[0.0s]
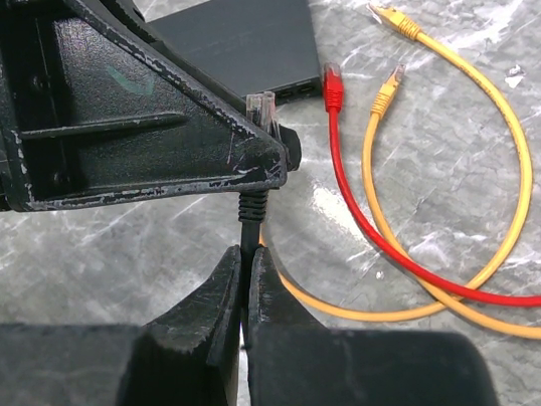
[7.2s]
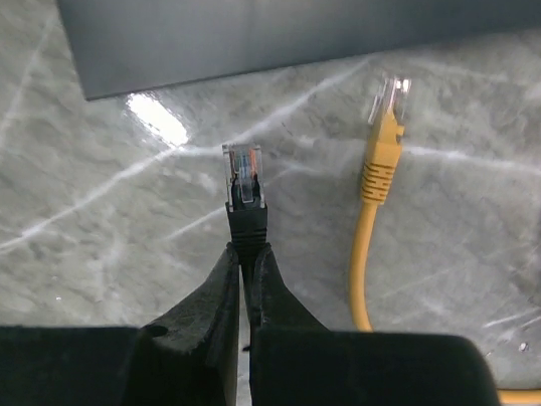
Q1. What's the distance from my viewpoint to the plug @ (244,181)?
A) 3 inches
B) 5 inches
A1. B

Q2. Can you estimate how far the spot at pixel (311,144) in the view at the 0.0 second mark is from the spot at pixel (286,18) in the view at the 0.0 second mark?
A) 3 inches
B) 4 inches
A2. B

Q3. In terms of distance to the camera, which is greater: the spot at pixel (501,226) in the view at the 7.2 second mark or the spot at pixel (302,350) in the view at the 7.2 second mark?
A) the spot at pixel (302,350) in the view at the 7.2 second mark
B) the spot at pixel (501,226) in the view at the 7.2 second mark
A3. B

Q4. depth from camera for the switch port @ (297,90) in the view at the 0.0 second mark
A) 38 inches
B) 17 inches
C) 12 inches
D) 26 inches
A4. C

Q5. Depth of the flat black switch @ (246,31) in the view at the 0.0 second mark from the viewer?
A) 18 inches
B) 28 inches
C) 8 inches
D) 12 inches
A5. D

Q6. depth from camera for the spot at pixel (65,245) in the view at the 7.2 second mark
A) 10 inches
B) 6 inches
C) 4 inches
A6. B

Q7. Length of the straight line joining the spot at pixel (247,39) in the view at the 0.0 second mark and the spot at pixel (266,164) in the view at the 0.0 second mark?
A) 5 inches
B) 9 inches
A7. B

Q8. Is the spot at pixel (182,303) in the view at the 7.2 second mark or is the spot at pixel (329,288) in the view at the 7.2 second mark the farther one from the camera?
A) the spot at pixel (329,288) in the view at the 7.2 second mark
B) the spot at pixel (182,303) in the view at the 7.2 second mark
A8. A

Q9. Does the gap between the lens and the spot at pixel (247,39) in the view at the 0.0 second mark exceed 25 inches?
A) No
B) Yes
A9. A

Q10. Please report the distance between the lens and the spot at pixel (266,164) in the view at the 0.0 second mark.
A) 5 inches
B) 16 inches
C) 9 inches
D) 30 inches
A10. A

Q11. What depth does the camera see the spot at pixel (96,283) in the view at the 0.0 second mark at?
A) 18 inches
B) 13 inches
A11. B

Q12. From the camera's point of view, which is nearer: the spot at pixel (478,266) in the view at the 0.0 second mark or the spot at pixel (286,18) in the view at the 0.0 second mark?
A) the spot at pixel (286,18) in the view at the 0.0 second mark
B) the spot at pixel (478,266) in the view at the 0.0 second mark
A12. B

